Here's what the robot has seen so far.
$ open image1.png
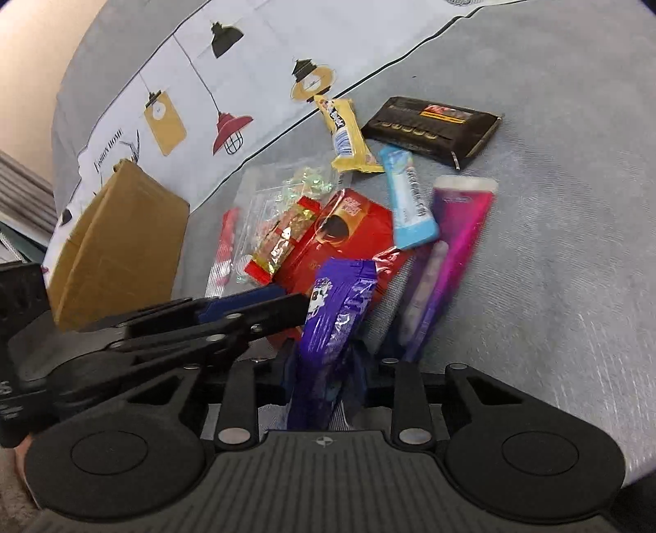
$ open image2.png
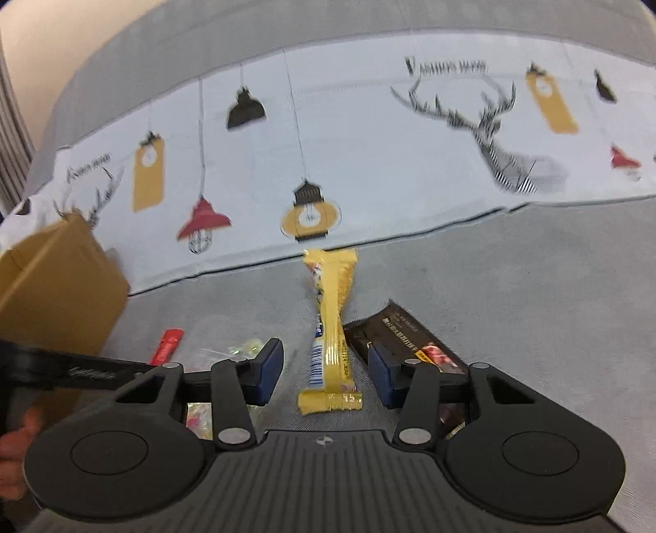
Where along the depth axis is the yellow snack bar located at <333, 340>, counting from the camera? 19.2 centimeters
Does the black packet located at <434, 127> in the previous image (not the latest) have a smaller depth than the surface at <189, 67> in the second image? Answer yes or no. yes
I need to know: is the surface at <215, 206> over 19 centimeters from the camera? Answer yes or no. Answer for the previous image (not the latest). yes
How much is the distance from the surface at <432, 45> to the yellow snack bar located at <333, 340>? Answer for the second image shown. 43.1 centimeters
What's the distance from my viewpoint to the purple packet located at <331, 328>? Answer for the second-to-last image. 12.3 centimeters
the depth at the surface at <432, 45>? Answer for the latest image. 33.5 centimeters
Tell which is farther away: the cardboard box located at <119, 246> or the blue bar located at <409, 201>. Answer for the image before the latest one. the cardboard box
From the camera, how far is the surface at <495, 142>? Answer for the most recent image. 31.2 centimeters
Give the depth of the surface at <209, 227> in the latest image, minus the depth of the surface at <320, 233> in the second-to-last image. 13.6 centimeters
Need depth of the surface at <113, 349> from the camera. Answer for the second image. 27.3 centimeters
